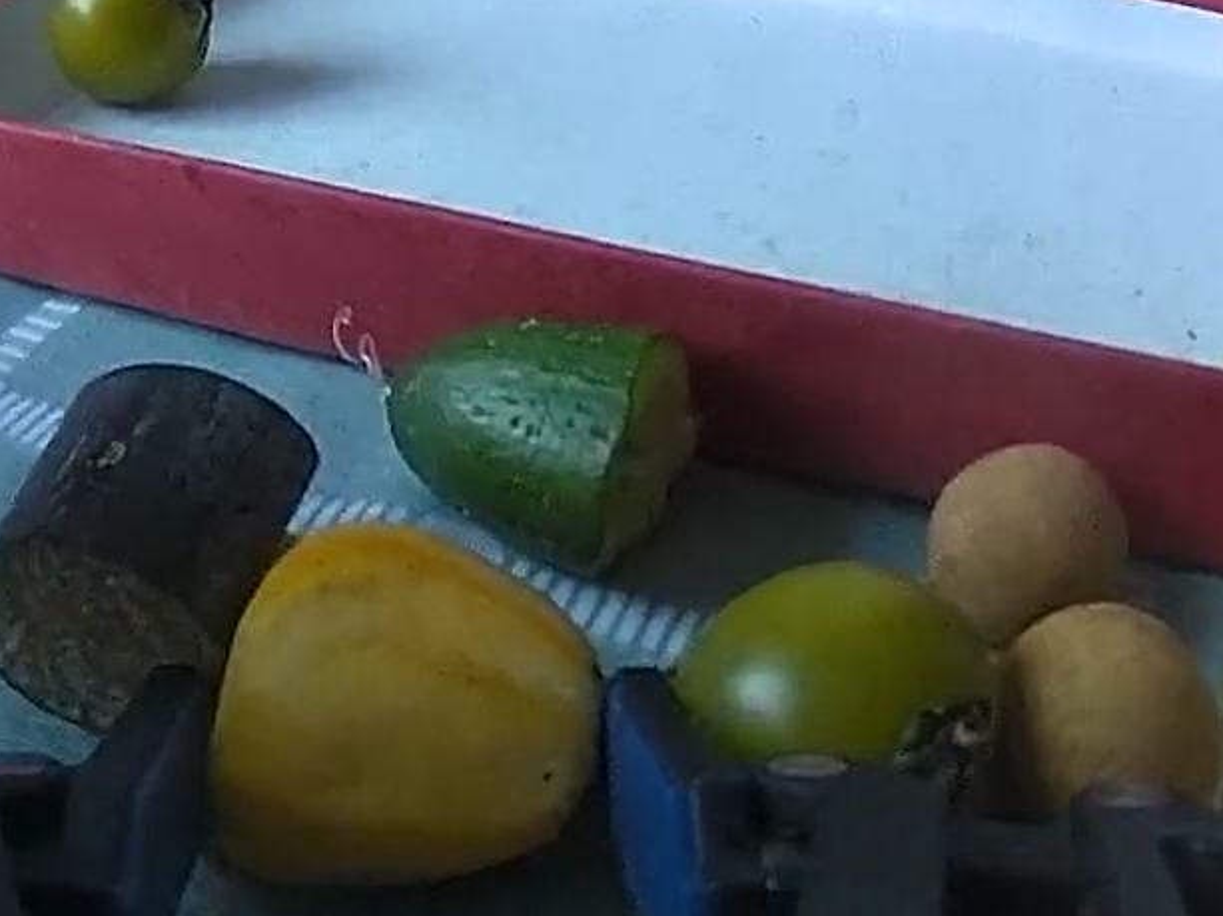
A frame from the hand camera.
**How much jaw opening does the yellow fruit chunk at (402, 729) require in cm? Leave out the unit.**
3.3

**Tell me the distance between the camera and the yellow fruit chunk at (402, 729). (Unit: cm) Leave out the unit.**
12.2

